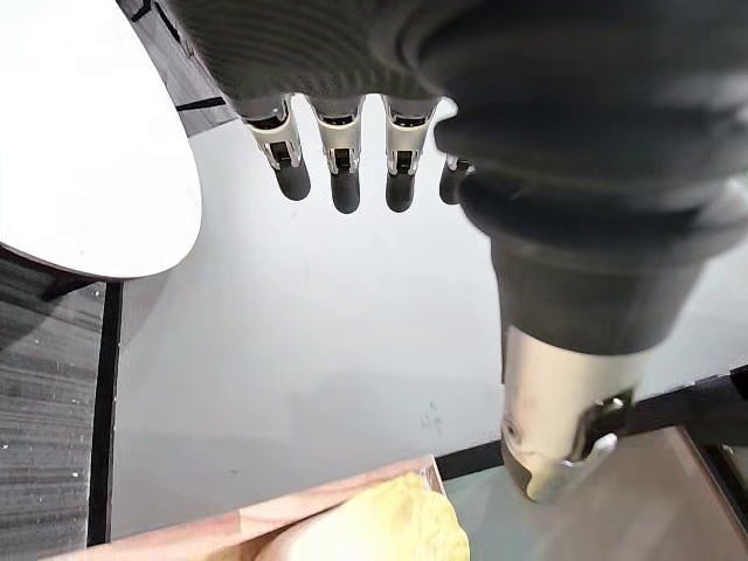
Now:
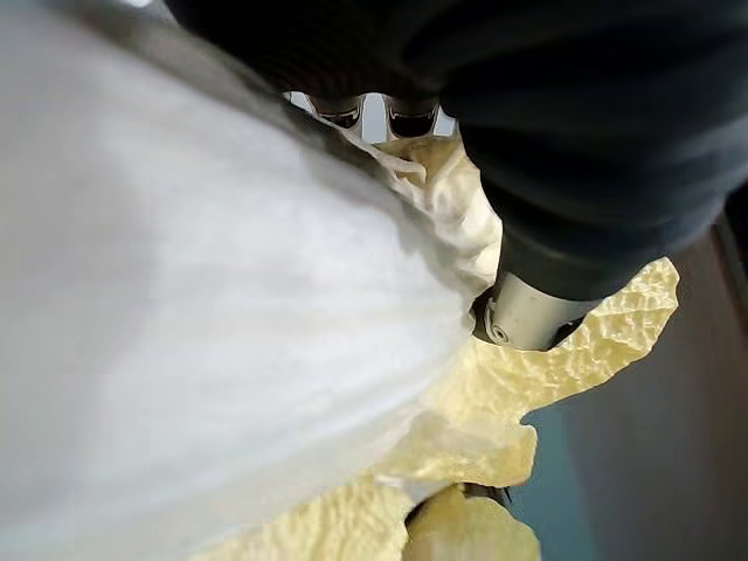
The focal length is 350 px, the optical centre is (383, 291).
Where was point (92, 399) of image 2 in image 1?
out of view
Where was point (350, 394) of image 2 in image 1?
out of view
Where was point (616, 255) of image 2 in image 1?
on the gripper
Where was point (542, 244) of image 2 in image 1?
on the gripper
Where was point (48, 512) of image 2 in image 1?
out of view
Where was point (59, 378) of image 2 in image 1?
out of view
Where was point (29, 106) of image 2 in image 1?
out of view
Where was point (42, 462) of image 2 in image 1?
out of view
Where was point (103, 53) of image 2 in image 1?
out of view
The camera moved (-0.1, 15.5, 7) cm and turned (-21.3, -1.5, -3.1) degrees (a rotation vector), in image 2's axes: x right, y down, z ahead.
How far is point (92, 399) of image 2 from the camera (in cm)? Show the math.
Same point in image 1: out of view, so can't triangulate
Depth by eye ≈ 7.8 cm
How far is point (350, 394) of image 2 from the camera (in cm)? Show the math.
Same point in image 1: out of view, so can't triangulate
Depth by eye ≈ 11.8 cm
